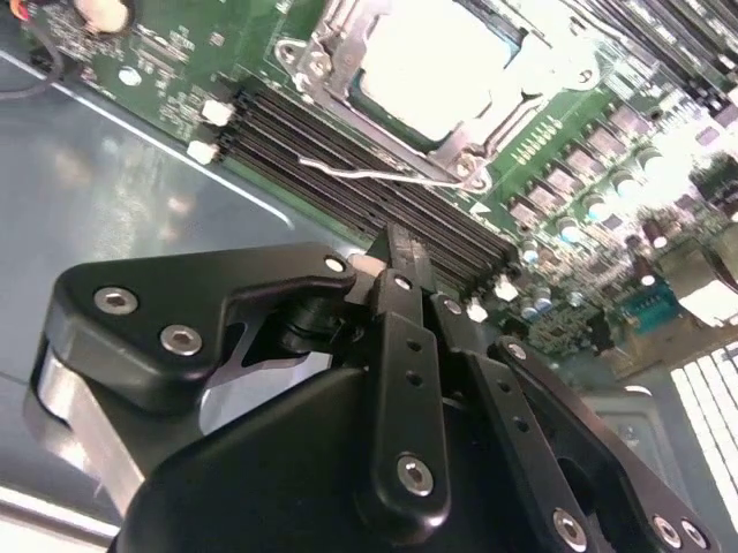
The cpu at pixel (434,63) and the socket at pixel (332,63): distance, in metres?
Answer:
Roughly 0.037 m
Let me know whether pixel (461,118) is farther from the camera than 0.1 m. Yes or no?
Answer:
Yes
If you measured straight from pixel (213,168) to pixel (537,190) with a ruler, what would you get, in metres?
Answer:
Roughly 0.144 m
